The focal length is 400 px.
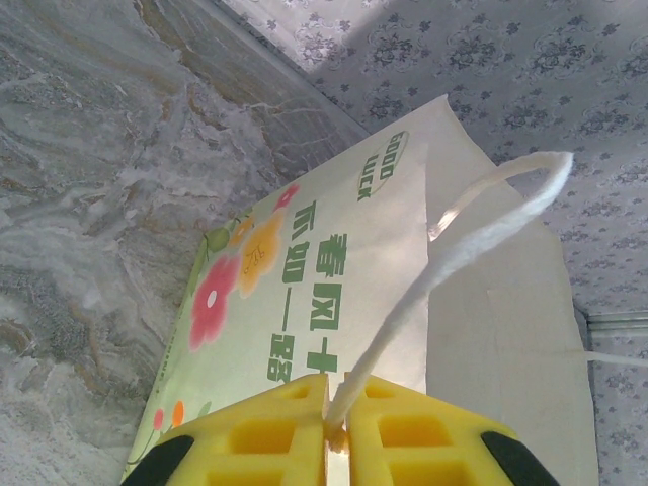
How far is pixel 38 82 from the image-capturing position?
309 mm

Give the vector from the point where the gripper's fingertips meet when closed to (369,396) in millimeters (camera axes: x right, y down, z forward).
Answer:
(7, -5, -15)

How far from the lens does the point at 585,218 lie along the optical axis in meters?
0.627

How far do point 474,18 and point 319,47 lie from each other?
0.174m

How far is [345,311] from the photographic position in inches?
5.96

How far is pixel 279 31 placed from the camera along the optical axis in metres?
0.463

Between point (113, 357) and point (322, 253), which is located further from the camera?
point (113, 357)

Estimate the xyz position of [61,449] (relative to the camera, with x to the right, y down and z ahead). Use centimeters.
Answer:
(-18.5, 14.2, 27.2)

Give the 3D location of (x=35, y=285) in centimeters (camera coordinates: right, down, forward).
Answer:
(-21.0, 3.0, 28.2)

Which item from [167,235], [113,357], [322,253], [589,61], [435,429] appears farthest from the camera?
[589,61]

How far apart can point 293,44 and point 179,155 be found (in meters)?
0.212

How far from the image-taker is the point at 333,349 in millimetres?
148

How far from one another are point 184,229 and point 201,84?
0.154 meters

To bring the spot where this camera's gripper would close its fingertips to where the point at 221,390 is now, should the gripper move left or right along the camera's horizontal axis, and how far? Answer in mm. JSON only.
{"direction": "left", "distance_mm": 59}

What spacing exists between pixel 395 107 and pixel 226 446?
1.696ft

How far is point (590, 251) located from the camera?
0.703 m

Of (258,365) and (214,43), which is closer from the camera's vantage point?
(258,365)

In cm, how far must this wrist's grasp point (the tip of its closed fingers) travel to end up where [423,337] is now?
4.2

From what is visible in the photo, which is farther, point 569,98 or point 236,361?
point 569,98

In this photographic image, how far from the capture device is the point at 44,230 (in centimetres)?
29.2

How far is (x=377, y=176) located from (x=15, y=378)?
0.910ft

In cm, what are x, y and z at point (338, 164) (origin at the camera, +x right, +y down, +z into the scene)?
(0.5, -4.1, 20.6)

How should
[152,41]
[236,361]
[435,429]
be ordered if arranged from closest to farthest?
[435,429], [236,361], [152,41]

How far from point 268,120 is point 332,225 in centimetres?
30.0

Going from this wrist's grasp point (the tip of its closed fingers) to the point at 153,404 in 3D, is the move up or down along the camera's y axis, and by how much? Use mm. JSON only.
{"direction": "down", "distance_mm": 85}

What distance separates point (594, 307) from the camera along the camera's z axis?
888 millimetres

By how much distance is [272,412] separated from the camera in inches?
2.78
